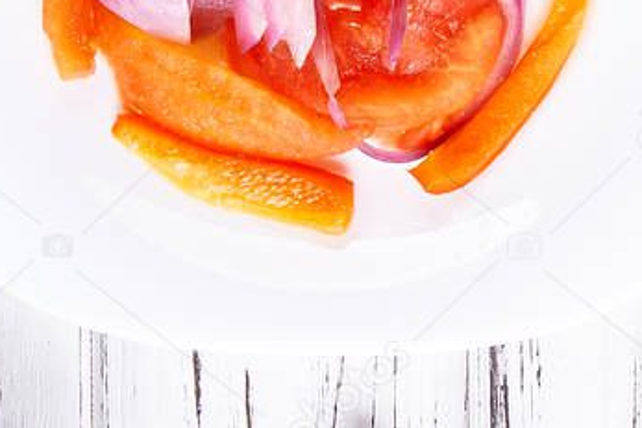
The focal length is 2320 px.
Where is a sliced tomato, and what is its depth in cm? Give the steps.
Location: (211, 95)
Edge pixels: (98, 43), (341, 152)
Span in pixels = √((341 - 98)² + (152 - 43)²) = 266 px
Actual span ≈ 6.0 cm
Depth = focal length × actual span / span in pixels = 2320 × 6.0 / 266 = 52.3 cm
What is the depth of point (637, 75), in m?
0.534
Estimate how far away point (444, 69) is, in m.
0.523
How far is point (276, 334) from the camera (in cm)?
51.8
